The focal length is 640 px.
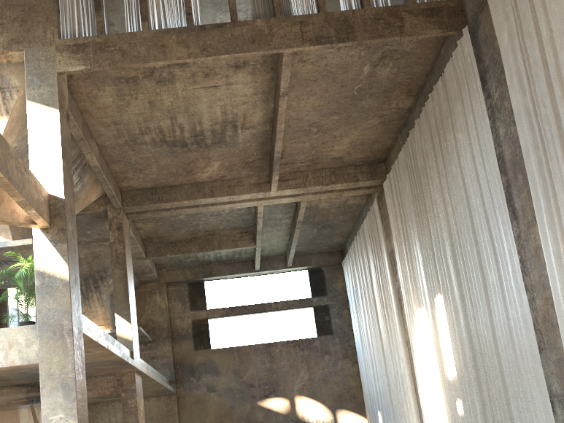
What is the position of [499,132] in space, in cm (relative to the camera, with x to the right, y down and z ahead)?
(393, -140, 1215)

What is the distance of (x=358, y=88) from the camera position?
15.9 meters

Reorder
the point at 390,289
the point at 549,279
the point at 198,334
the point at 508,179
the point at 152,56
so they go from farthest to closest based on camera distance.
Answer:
the point at 198,334 > the point at 390,289 > the point at 152,56 > the point at 508,179 > the point at 549,279

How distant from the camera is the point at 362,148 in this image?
19089 millimetres

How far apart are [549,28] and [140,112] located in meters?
9.08

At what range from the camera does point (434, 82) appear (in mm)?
15411

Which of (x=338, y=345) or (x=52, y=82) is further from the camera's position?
(x=338, y=345)

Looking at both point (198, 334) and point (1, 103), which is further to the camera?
point (198, 334)

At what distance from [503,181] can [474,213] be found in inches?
47.7

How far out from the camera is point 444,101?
1433 cm

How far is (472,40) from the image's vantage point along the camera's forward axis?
13116 mm

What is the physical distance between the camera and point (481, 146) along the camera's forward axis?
12.6 m

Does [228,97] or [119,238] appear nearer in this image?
[228,97]

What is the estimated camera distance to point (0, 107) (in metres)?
13.2

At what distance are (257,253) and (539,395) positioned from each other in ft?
52.5

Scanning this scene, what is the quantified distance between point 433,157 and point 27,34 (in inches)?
354

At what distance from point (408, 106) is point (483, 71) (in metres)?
4.42

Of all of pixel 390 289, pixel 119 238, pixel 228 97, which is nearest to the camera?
pixel 228 97

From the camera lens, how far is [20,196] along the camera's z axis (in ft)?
32.9

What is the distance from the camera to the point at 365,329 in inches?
958

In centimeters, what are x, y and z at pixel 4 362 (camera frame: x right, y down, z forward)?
(-494, 266, 1095)

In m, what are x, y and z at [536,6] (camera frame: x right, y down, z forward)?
(3.78, -3.01, 10.30)

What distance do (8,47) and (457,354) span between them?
11467 millimetres
